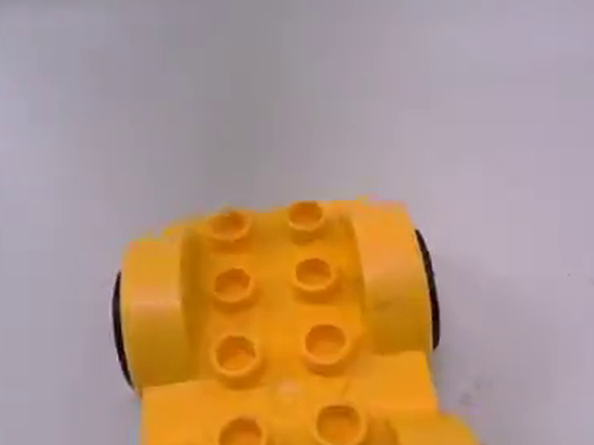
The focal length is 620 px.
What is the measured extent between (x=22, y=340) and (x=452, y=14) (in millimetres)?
187

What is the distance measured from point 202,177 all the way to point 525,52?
0.394 ft

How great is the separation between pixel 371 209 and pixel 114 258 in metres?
0.08

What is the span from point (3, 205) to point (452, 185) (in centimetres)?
13.1

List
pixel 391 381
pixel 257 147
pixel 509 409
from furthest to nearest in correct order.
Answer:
pixel 257 147, pixel 509 409, pixel 391 381

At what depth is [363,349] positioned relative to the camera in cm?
11.0

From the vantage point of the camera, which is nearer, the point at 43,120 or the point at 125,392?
the point at 125,392

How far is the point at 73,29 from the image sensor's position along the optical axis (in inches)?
9.99

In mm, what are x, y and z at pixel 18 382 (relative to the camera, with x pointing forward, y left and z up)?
(141, 64, -37)

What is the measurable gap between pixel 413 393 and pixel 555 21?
0.587 ft

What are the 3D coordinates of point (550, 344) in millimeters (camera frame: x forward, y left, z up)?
(136, -57, -27)

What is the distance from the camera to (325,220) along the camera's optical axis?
125mm

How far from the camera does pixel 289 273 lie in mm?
121

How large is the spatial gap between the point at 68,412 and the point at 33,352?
0.067 ft

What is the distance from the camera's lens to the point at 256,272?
0.396 feet

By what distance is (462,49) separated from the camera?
0.22 meters

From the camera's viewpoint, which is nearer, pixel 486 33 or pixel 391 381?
pixel 391 381

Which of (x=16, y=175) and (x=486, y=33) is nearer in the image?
(x=16, y=175)

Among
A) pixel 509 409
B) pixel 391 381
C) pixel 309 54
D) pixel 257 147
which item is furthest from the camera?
pixel 309 54

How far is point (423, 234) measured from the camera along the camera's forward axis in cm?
16.2

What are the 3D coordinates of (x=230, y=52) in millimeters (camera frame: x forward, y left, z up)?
(231, 24, 62)

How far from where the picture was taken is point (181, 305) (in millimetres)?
109

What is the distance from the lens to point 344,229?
0.13m
